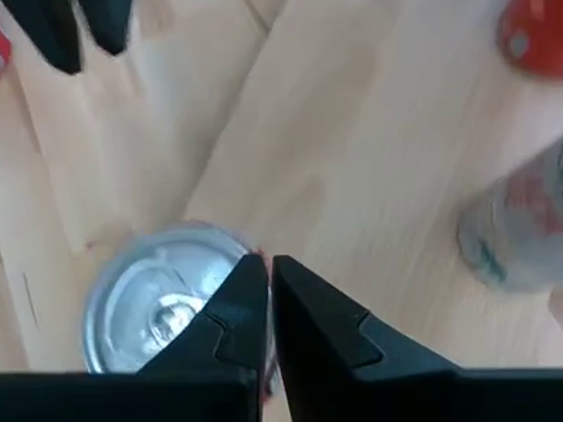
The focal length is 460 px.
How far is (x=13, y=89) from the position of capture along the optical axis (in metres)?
0.328

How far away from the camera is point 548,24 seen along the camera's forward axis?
0.252 m

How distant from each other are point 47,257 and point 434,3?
0.995 feet

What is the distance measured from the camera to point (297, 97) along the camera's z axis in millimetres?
282

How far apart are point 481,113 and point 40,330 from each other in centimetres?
30.2

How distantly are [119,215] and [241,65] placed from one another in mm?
141

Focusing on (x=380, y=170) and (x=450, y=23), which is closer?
(x=380, y=170)

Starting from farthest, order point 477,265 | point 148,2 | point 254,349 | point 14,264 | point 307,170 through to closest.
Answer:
point 148,2, point 14,264, point 307,170, point 477,265, point 254,349

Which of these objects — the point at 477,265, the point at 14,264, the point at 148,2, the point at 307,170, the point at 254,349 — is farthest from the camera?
the point at 148,2

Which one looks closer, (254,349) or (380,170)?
(254,349)

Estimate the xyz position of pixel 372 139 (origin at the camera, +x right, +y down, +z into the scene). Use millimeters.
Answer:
(52, -42, 275)

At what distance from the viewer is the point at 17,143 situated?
31.6cm

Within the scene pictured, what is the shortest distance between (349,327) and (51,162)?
30.3 cm

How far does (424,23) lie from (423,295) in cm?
17.1

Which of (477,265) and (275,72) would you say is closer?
(477,265)

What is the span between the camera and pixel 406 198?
0.266m

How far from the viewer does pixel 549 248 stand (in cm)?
18.6

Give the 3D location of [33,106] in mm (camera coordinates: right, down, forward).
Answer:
(-186, -78, 325)

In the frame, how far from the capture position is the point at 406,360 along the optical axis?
0.063 m

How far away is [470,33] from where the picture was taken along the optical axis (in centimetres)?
29.7

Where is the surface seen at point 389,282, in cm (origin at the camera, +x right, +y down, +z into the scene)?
(5.6, 3.8, 25.3)

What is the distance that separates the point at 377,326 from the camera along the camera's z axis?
72mm

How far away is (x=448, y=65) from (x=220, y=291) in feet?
0.845
